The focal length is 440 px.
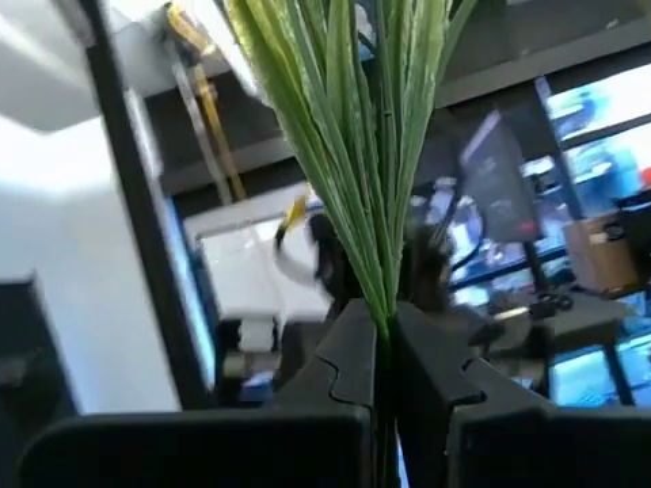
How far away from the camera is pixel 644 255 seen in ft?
6.610

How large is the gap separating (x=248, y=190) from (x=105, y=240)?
1.087m

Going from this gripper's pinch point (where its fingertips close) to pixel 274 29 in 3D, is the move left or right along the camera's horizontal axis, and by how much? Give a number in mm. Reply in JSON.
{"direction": "left", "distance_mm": 26}

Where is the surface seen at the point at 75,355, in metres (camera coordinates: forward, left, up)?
(2.789, 1.554, -0.697)

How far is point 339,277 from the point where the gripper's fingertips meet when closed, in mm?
211

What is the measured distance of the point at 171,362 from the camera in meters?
0.603

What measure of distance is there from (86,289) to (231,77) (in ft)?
6.136

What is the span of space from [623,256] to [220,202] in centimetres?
268.9

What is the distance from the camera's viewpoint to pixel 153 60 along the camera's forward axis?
3164mm

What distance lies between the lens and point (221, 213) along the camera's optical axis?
11.304 feet

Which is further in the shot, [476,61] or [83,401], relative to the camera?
[476,61]

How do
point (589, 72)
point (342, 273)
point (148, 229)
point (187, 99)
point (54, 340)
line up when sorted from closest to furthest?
point (342, 273) → point (148, 229) → point (54, 340) → point (589, 72) → point (187, 99)

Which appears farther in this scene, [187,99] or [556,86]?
[187,99]

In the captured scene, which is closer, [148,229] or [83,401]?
[148,229]

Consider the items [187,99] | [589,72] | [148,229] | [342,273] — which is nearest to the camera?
[342,273]

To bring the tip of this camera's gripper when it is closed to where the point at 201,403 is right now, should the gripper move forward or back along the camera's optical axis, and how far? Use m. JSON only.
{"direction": "forward", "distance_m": 0.491}

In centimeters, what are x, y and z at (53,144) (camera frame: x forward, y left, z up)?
(326.4, 197.3, 72.4)

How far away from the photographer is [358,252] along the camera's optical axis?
0.323 feet

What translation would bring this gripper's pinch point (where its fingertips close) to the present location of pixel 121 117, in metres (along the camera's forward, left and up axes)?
(0.525, 0.304, 0.198)

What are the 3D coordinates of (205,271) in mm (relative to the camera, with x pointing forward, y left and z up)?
(3087, 828, -193)

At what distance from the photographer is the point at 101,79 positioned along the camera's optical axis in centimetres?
63.6

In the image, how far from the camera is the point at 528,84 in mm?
3073

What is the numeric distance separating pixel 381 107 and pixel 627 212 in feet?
7.923

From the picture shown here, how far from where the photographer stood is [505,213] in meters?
1.159

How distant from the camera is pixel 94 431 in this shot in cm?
3.6

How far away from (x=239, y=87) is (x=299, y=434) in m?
3.667

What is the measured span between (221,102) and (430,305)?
3.491m
